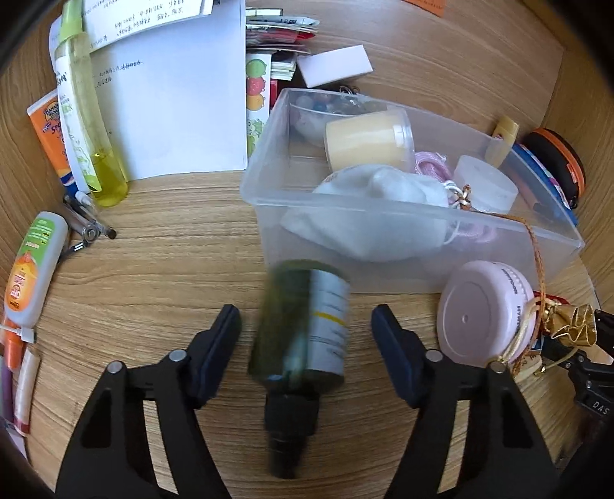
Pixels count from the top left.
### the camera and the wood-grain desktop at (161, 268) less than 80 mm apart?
no

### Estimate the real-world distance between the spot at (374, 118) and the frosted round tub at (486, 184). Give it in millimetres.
approx. 107 mm

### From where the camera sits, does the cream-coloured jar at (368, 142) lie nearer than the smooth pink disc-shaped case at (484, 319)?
no

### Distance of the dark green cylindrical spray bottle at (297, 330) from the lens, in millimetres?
approx. 87 mm

